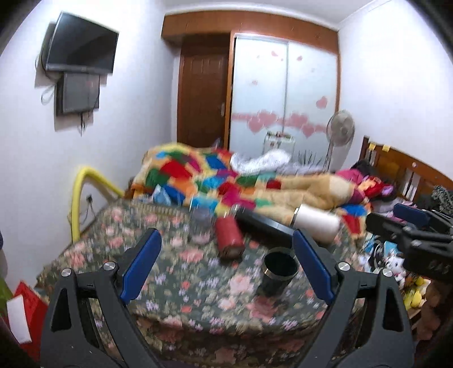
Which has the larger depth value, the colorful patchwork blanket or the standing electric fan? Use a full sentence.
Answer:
Of the colorful patchwork blanket and the standing electric fan, the one with the larger depth is the standing electric fan.
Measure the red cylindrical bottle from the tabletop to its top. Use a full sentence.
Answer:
As it sits, the red cylindrical bottle is 6.0 centimetres tall.
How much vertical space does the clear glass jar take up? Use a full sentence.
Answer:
As it sits, the clear glass jar is 7.9 centimetres tall.
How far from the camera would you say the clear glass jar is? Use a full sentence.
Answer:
The clear glass jar has a depth from the camera of 42.3 centimetres.
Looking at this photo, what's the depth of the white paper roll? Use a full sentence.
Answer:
In camera coordinates, the white paper roll has a depth of 40.0 centimetres.
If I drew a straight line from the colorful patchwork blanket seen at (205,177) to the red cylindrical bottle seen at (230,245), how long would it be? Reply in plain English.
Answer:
Straight-line distance, the colorful patchwork blanket seen at (205,177) to the red cylindrical bottle seen at (230,245): 68.1 centimetres.
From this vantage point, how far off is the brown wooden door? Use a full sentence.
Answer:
The depth of the brown wooden door is 251.4 centimetres.
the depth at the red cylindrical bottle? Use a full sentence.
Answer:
The camera is separated from the red cylindrical bottle by 36.6 centimetres.
